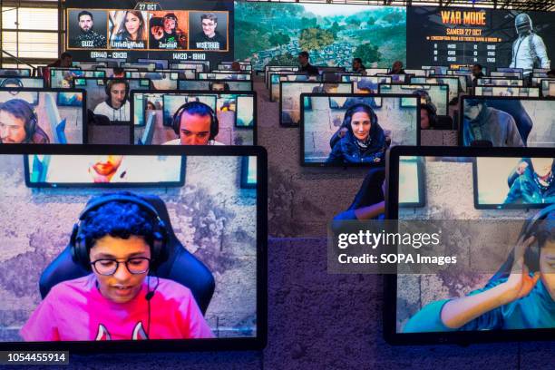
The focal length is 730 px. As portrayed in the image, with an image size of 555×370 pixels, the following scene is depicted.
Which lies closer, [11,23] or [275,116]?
[275,116]

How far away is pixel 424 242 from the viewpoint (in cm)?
121

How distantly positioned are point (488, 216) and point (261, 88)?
774 centimetres

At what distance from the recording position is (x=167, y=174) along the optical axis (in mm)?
1171

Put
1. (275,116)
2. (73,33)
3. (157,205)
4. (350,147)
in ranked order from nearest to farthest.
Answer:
1. (157,205)
2. (350,147)
3. (275,116)
4. (73,33)

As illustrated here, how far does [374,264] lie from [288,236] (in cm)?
225

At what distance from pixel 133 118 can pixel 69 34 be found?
14.5m

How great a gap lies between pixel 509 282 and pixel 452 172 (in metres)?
0.21

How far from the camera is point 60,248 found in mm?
1140

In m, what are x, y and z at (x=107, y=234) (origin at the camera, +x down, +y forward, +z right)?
(0.08, 1.15, -0.27)

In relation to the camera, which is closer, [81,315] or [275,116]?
[81,315]

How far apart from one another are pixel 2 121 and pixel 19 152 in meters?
2.34

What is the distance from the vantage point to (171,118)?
3.54m

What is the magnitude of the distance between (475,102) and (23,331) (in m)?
2.94

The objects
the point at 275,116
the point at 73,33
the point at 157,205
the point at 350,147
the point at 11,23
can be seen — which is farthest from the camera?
the point at 11,23

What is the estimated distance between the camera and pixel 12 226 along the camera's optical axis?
3.74 ft

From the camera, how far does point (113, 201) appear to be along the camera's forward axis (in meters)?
1.15

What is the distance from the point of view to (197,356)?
1256 millimetres

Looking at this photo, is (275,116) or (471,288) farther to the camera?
(275,116)

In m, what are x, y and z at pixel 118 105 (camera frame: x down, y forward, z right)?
(-0.52, 4.81, -1.05)

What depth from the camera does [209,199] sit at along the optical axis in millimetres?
1181

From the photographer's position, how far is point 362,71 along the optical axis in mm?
12070

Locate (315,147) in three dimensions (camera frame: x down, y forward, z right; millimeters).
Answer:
(-182, 3525, 182)
